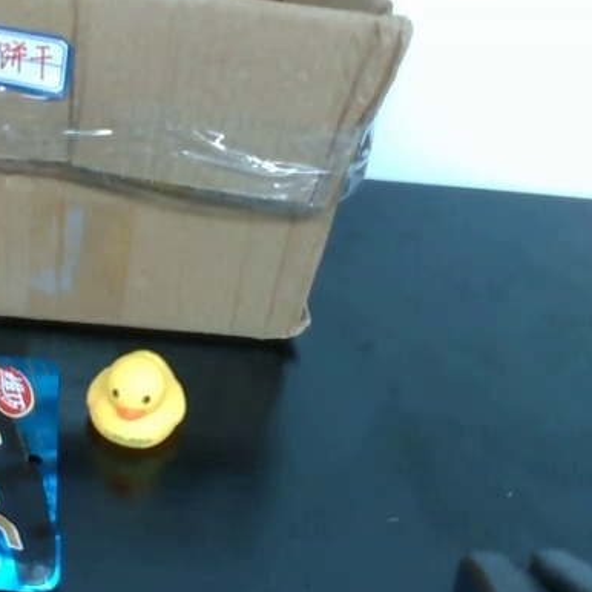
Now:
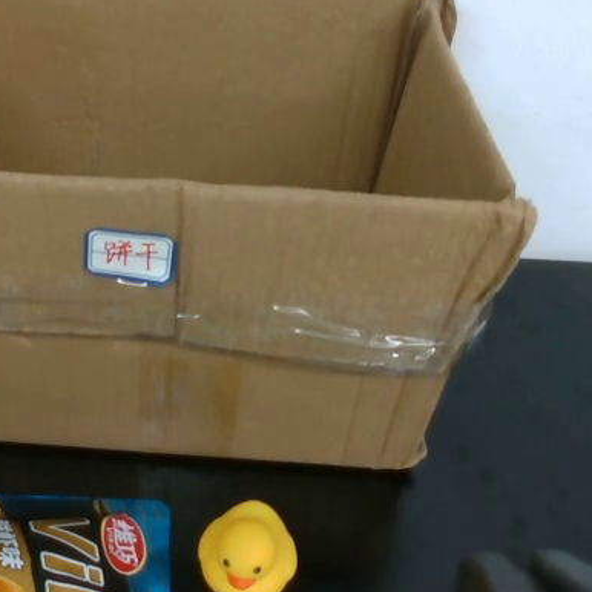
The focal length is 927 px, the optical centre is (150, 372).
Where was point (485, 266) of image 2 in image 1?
[366, 81]
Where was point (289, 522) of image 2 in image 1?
[178, 374]
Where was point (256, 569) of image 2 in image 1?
[146, 399]
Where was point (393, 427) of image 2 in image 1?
[279, 285]
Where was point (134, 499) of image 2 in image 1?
[22, 357]
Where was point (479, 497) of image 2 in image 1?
[360, 366]
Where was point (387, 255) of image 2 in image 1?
[275, 67]
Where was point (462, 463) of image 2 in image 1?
[344, 339]
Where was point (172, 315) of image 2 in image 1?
[66, 133]
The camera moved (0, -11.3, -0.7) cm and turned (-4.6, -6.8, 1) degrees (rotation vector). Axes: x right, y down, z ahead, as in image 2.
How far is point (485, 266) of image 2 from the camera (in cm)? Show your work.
Match in image 1: (366, 81)
Lens distortion: small
Without the rotation = (366, 81) rotated by (4.6, 6.8, -1) degrees = (488, -21)
Disparity in y = -21 - 266 = -287 px
Pixels from centre = -21 - 372 = -393 px
Depth = (focal length * move down - pixels from centre * move ahead) / disparity = (927 * (-11.3) - (-393) * (-0.7)) / (-287) = (-10475.1 - 275.1) / (-287) = -10750.2 / (-287) = 37.5 cm
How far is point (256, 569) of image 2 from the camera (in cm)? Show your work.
Match in image 1: (146, 399)
Lens distortion: small
Without the rotation = (146, 399) rotated by (4.6, 6.8, -1) degrees = (256, 323)
Disparity in y = 323 - 569 = -246 px
Pixels from centre = 323 - 372 = -49 px
Depth = (focal length * move down - pixels from centre * move ahead) / disparity = (927 * (-11.3) - (-49) * (-0.7)) / (-246) = (-10475.1 - 34.3) / (-246) = -10509.4 / (-246) = 42.7 cm
